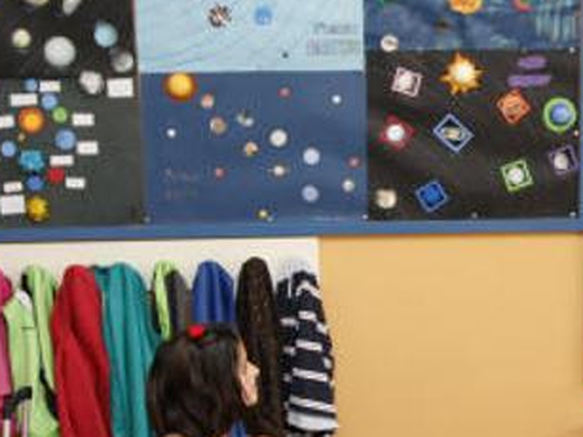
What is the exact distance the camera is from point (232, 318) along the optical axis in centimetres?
393

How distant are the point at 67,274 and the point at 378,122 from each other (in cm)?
113

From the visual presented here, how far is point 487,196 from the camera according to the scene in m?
3.92

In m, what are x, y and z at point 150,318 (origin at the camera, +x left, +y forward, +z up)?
(0.46, 3.98, -0.33)

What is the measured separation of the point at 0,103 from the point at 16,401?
1016 mm

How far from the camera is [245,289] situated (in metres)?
3.88

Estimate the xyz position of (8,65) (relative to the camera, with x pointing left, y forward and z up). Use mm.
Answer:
(894, 4015, 485)

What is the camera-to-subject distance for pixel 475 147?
153 inches

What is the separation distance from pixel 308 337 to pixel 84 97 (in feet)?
3.48

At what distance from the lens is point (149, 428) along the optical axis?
3935 millimetres

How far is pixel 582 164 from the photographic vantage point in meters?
3.87

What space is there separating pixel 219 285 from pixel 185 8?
0.90 meters

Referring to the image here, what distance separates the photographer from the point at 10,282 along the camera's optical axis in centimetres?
408

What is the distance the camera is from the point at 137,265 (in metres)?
4.07

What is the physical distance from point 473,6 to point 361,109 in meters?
0.50

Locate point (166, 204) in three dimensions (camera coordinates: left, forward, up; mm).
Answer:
(407, 4024, 43)

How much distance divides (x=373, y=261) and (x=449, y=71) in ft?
2.26

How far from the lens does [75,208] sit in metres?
4.06
